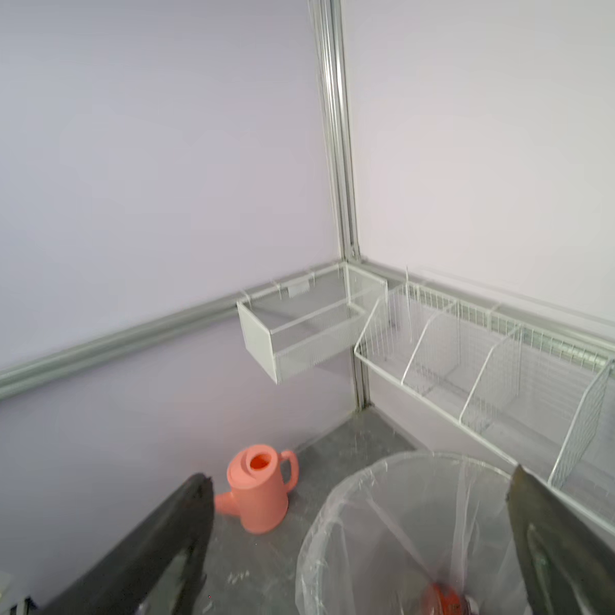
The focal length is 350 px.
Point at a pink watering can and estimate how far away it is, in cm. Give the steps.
Location: (253, 500)
Edges: (227, 473), (287, 499)
Size in the image = √((287 − 227)² + (499 − 473)²) = 65 px
Physical size ≈ 12.8 cm
Depth = focal length × physical size ÷ size in the image = 350 × 12.8 ÷ 65 = 68.9 cm
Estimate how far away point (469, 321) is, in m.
0.588
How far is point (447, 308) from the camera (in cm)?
60.0
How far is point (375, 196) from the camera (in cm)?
70.9
